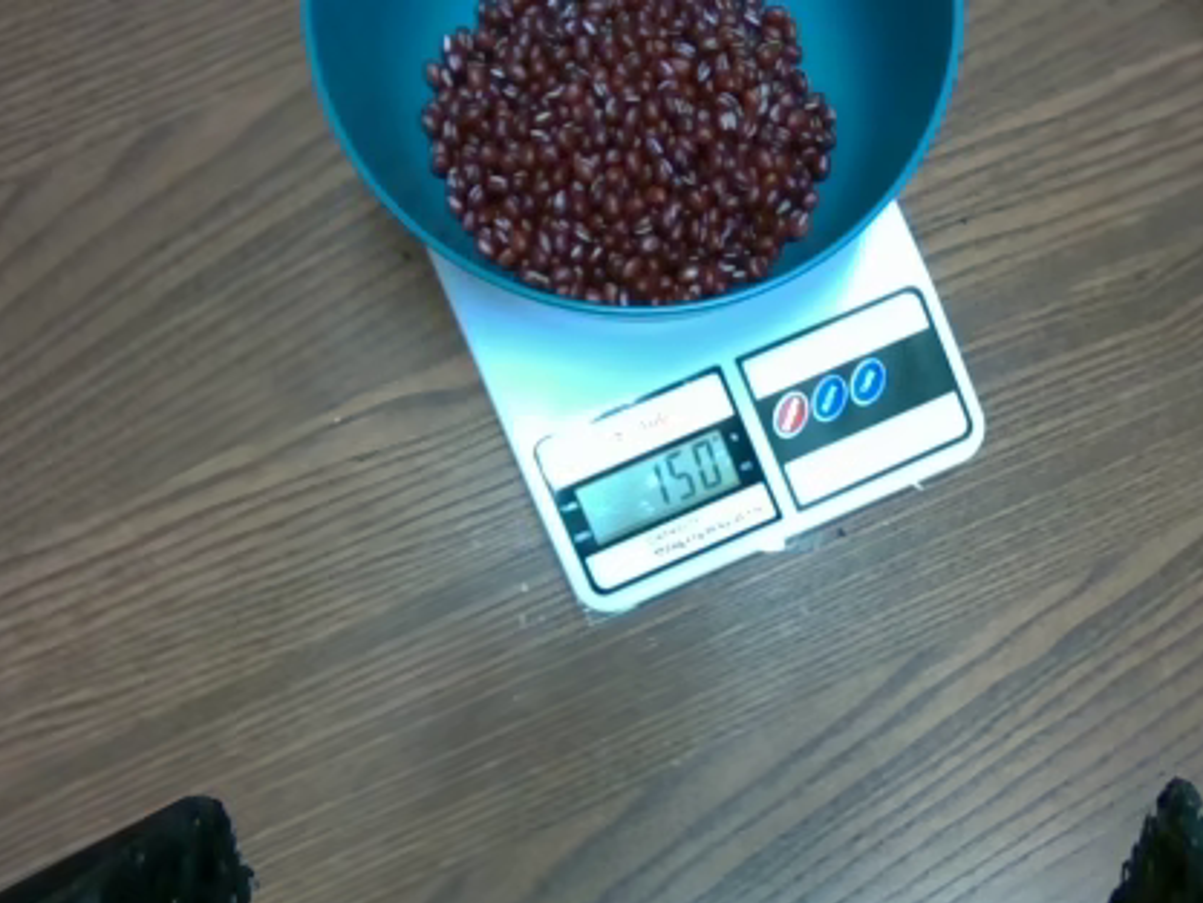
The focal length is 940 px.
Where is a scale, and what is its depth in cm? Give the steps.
Pixel: (714, 428)
Edge pixels: (512, 440), (926, 279)
Span in pixels = sqrt((926 - 512)**2 + (440 - 279)**2) = 444 px
True span ~ 15.0 cm
Depth = focal length * true span / span in pixels = 940 * 15.0 / 444 = 31.8 cm
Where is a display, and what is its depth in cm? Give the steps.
Pixel: (656, 489)
Edge pixels: (587, 517), (728, 457)
Span in pixels = sqrt((728 - 587)**2 + (517 - 457)**2) = 153 px
True span ~ 5.1 cm
Depth = focal length * true span / span in pixels = 940 * 5.1 / 153 = 31.3 cm
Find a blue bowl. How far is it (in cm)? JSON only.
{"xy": [881, 44], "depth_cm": 27.9}
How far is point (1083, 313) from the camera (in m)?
0.345
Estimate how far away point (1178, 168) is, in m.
0.350
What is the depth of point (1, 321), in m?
0.322
